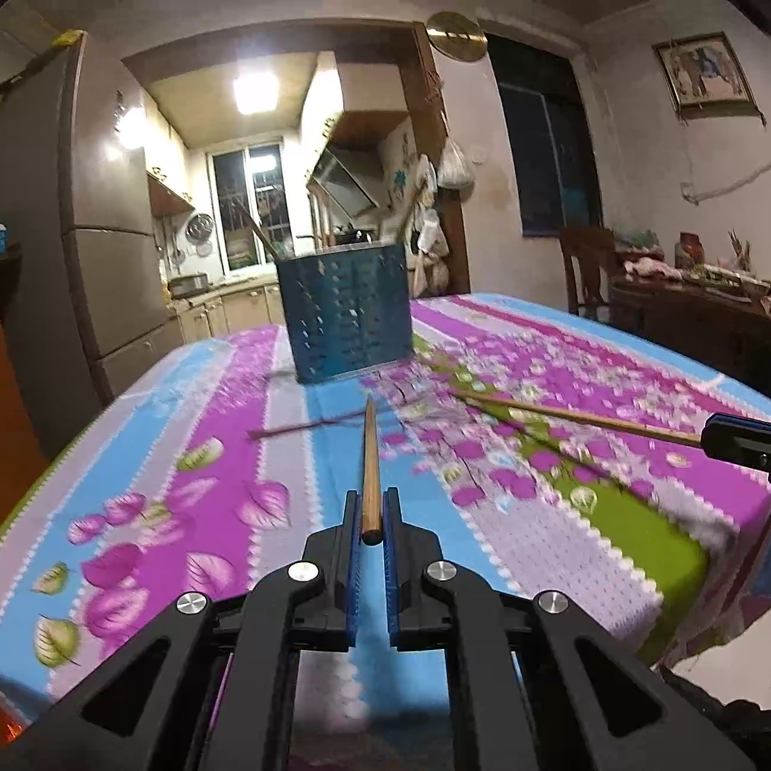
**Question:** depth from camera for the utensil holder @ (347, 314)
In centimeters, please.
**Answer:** 38.1 centimeters

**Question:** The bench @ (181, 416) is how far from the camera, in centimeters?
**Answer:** 36.9 centimeters

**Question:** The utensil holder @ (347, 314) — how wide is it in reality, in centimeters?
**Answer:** 14.0 centimeters

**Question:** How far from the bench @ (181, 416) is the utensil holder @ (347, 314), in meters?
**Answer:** 0.215 meters

